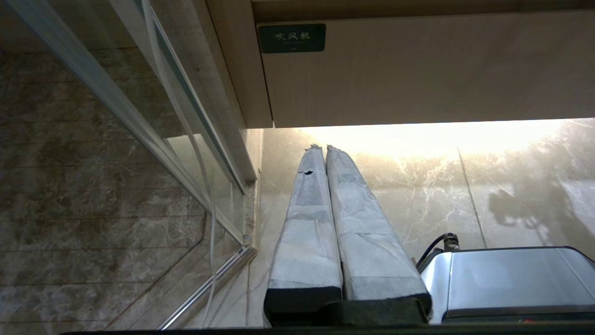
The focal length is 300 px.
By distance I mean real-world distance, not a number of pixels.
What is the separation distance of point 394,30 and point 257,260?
1.769 feet

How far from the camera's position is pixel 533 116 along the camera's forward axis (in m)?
0.61

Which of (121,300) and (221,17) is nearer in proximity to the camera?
(221,17)

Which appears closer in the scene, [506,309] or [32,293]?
[506,309]

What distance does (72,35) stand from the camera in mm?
186

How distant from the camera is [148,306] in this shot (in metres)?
0.61

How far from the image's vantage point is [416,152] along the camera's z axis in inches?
32.71

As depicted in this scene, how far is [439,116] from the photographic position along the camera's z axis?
60.5cm

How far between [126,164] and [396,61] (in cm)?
68.8

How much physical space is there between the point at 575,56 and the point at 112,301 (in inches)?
37.20

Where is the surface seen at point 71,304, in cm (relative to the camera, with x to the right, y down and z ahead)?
(-45.4, 27.6, 62.1)

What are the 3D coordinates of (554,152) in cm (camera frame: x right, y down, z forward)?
(73.0, -5.1, 82.3)

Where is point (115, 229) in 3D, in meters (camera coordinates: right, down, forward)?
(-0.408, 0.134, 0.696)

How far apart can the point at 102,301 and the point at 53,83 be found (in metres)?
0.68

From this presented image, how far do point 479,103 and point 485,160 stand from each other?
0.32 meters

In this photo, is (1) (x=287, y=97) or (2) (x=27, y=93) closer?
(1) (x=287, y=97)

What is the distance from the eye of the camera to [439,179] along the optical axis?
0.80 m

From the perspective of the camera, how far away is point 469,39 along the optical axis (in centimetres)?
43.2

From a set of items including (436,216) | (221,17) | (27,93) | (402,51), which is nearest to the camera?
(221,17)

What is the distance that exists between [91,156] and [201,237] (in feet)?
1.26

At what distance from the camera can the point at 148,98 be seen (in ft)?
0.88

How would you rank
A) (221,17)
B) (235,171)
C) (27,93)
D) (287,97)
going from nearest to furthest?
1. (221,17)
2. (287,97)
3. (235,171)
4. (27,93)

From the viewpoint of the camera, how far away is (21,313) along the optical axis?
619mm
